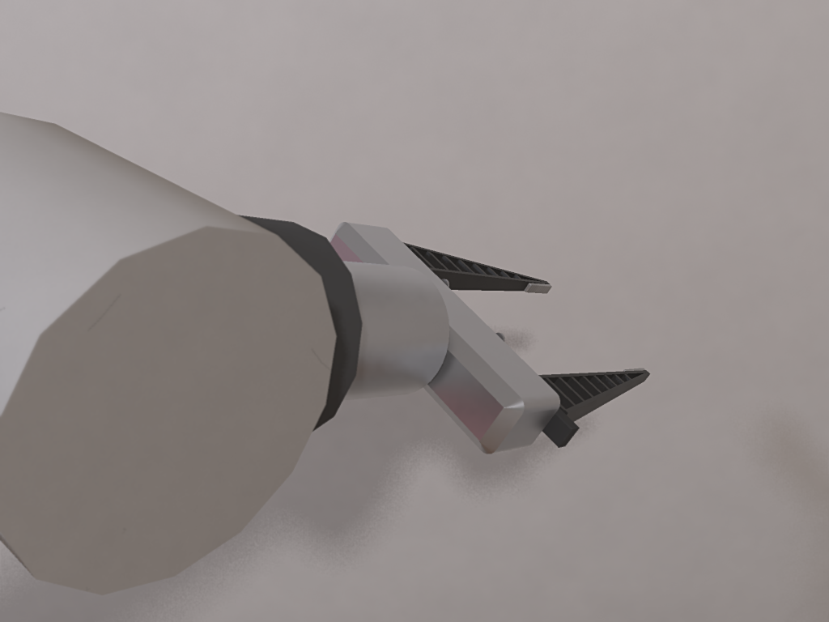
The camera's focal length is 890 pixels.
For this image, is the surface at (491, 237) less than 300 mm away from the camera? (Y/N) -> N
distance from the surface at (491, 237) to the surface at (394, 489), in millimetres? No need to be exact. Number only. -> 238
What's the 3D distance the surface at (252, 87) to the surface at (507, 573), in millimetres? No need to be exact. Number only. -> 479
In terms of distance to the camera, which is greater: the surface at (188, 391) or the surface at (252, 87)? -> surface at (252, 87)
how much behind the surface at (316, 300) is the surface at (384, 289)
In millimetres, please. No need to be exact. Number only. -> 75
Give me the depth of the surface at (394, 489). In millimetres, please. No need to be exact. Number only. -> 726
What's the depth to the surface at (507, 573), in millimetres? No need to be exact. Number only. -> 789
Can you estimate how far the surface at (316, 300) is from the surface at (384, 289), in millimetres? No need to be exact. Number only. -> 76
